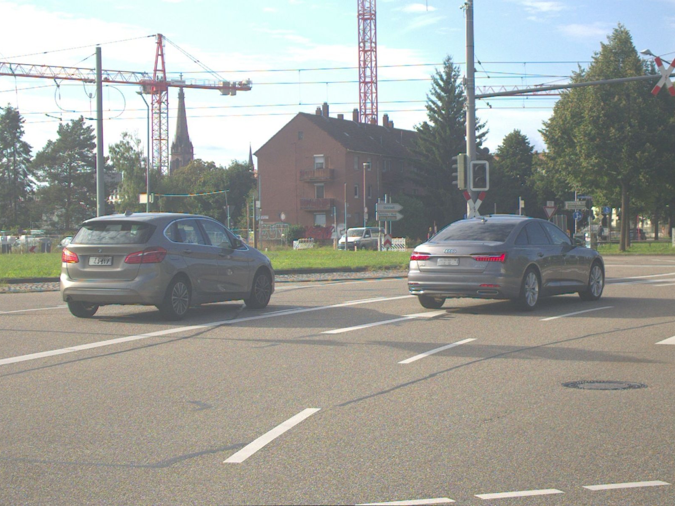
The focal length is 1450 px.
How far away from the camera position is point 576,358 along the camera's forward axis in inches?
614

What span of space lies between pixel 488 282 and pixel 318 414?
10460mm

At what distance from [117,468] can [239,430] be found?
5.48 ft

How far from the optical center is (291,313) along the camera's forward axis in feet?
72.1

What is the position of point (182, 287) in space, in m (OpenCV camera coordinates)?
(-2.22, 0.50, 20.78)

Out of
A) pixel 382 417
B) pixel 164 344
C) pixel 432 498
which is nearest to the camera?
pixel 432 498

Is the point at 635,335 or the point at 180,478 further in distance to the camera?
the point at 635,335

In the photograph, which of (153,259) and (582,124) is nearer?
(153,259)

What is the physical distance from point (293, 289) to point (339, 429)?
677 inches

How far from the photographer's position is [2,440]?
9847mm

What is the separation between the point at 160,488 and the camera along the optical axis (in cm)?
823

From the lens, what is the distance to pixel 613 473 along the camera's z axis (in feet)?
28.8

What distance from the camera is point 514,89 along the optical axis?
47.2 metres

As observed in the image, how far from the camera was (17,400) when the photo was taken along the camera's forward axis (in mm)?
11738

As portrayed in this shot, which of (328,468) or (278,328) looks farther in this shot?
(278,328)

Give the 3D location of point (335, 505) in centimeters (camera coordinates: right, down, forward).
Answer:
(-1, 134, 772)

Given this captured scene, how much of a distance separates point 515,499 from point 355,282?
72.2 ft

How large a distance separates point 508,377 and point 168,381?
325 centimetres

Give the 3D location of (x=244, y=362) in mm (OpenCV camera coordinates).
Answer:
(-979, 1139, 15147)

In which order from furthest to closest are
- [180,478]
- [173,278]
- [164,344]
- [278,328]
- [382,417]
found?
1. [173,278]
2. [278,328]
3. [164,344]
4. [382,417]
5. [180,478]

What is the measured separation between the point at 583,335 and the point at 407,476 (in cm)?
994

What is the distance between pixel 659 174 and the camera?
246ft

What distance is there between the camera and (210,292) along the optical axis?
21.6 meters
